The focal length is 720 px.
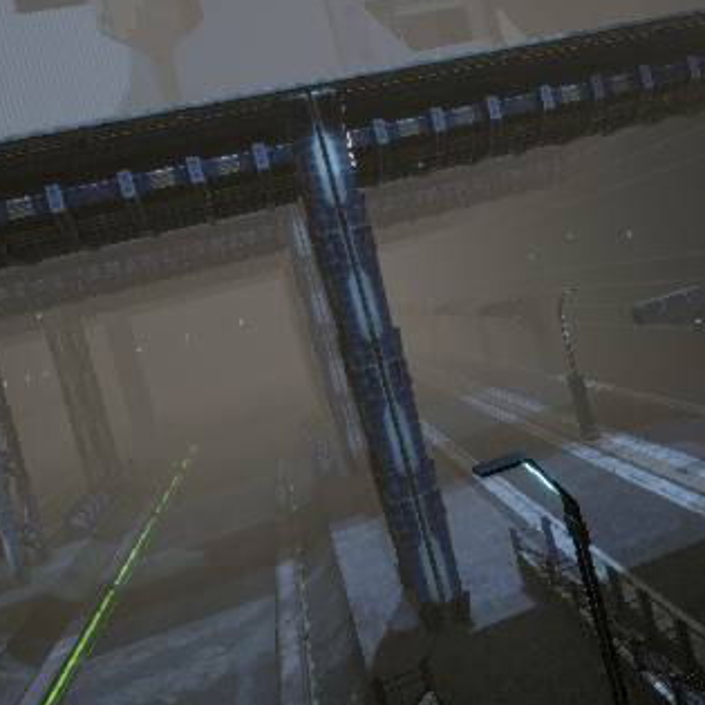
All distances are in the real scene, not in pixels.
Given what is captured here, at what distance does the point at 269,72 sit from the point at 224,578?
39.7 meters

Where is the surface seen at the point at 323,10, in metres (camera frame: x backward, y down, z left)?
(-54.10, -26.79, 2.07)

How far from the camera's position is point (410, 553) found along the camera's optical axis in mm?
16080

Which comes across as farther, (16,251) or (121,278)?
(121,278)

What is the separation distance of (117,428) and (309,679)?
64498 mm

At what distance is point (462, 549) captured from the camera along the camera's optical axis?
2029 cm

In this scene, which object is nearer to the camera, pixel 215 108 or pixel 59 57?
pixel 215 108

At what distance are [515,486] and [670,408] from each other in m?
8.10

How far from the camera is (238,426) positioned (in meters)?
59.5

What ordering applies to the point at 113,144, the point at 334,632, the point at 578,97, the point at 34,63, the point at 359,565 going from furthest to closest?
the point at 34,63, the point at 359,565, the point at 334,632, the point at 578,97, the point at 113,144

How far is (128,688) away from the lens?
840 inches

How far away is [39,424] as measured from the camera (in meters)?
78.0

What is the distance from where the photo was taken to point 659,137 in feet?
77.8

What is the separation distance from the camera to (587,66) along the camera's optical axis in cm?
1561

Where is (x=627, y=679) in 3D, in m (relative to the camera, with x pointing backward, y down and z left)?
(-12.04, 5.40, -4.67)

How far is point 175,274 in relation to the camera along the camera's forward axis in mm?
30562

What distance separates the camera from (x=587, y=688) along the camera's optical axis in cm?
1267

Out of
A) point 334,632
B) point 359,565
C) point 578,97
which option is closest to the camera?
point 578,97

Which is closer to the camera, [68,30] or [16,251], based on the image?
[16,251]

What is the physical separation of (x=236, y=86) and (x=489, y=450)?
123ft

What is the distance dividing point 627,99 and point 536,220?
21161mm

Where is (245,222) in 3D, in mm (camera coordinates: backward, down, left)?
(-29779, -5455, 4182)

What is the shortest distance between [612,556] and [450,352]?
155ft
